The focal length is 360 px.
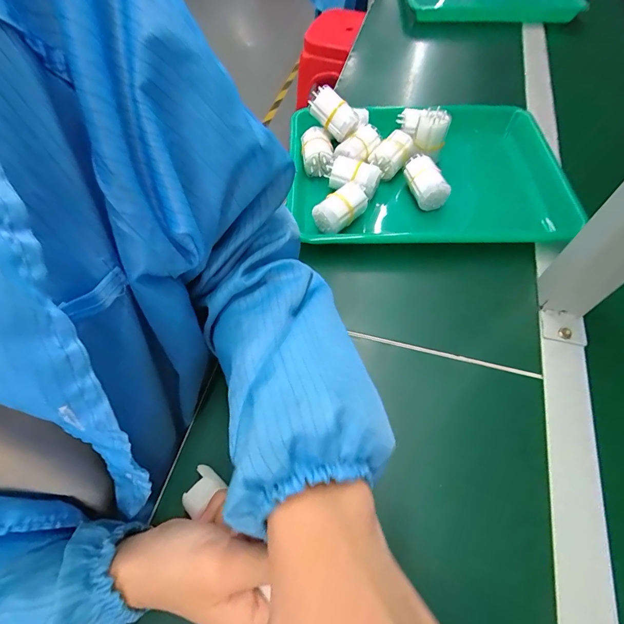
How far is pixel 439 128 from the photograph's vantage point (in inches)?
17.29

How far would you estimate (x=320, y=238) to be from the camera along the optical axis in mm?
388

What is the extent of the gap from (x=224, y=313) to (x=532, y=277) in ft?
1.05

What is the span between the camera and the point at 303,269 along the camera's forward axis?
10.79 inches

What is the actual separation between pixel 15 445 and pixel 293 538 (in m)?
0.16

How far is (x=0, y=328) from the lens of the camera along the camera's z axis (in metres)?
0.12

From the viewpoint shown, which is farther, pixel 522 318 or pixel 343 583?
pixel 522 318

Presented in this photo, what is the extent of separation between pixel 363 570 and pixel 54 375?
14.5cm

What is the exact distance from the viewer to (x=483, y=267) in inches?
15.75

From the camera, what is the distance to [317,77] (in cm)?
131.4

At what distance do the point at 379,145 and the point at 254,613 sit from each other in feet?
1.51

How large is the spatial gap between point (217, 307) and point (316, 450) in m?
0.13

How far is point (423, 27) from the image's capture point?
0.71 m

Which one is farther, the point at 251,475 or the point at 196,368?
the point at 196,368

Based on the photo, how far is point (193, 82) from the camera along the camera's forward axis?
0.559ft

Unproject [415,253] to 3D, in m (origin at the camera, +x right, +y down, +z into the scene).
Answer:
(0.118, -0.066, 0.413)

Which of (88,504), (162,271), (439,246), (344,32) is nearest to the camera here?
(162,271)

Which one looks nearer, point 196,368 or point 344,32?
point 196,368

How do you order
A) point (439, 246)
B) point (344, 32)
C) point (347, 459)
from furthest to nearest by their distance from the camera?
point (344, 32)
point (439, 246)
point (347, 459)

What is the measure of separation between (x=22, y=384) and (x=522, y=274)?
41.9 centimetres

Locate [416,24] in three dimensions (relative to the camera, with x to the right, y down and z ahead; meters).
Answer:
(0.209, -0.572, 0.720)

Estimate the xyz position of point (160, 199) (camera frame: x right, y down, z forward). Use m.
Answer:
(-0.075, -0.055, 0.179)

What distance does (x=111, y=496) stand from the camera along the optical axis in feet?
0.96
